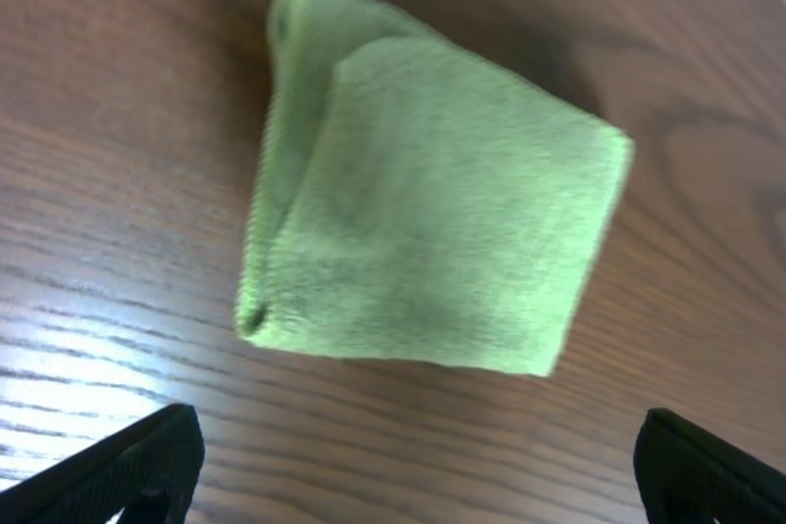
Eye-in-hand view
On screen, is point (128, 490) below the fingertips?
yes
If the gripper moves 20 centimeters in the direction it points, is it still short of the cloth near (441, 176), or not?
no
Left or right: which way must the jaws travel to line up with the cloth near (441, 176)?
right
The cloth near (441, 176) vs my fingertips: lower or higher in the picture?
higher
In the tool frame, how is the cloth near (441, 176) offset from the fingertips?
right 1.1 centimeters, up 2.4 centimeters and forward 10.0 centimeters
